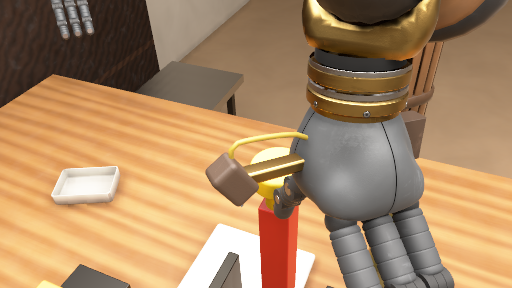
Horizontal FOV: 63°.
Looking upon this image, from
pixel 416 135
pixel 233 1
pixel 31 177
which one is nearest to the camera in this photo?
pixel 416 135

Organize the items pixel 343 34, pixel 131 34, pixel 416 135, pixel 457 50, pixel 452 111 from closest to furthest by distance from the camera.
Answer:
1. pixel 343 34
2. pixel 416 135
3. pixel 131 34
4. pixel 452 111
5. pixel 457 50

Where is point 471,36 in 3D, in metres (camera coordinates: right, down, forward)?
(1.625, -0.811, 3.167)

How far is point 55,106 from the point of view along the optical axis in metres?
1.248

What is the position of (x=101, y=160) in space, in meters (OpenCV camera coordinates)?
(-0.386, 0.041, 1.049)

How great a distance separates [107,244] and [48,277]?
11.8 centimetres

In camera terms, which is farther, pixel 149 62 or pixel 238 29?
pixel 238 29

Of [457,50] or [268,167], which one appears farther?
[457,50]

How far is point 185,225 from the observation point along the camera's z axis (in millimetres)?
878

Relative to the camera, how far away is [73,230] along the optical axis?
2.882 feet

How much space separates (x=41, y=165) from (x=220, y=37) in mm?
2444

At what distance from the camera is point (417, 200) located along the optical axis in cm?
25.3

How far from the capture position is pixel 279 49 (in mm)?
3111

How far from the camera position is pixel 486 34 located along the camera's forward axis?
3.184 metres

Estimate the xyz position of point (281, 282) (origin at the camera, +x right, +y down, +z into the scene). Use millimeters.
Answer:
(32, 173, 526)

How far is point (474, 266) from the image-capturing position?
77.9cm

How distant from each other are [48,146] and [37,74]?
46.7 cm

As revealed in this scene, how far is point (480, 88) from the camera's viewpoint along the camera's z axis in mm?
2610

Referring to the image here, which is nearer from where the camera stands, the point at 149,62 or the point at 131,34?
the point at 131,34

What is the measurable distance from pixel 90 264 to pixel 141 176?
24.8cm

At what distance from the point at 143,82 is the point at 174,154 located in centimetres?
104.8

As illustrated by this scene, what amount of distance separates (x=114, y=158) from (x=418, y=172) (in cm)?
92.3

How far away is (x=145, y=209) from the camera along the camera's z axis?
0.917m
